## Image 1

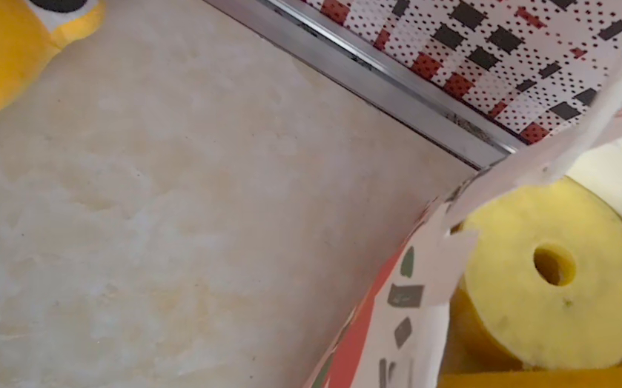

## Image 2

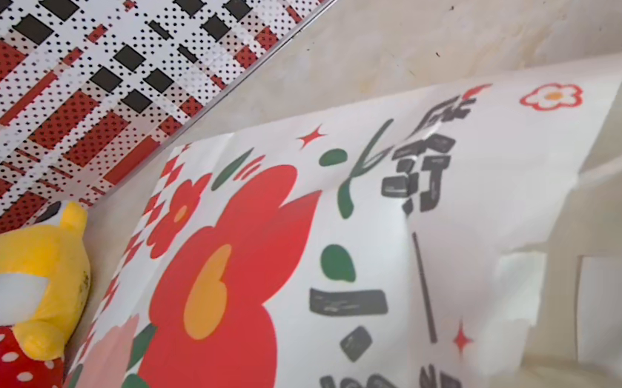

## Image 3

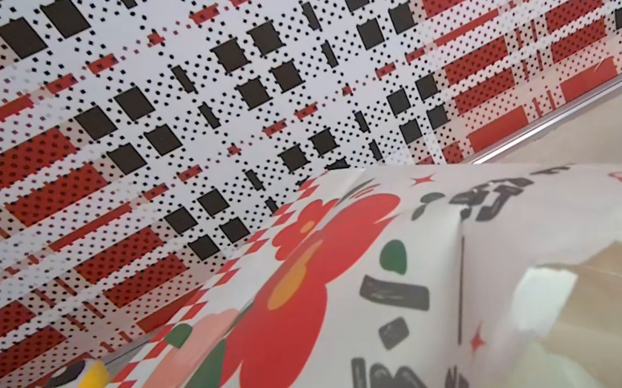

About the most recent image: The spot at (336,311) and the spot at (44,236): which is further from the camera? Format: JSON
{"estimate": "spot at (44,236)"}
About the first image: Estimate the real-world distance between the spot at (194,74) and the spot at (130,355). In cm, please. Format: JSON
{"estimate_cm": 16.1}
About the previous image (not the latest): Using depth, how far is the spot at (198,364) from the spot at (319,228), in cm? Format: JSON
{"estimate_cm": 5.5}
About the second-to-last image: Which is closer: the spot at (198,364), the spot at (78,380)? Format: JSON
{"estimate": "spot at (198,364)"}
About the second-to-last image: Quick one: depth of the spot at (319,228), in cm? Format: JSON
{"estimate_cm": 15.3}
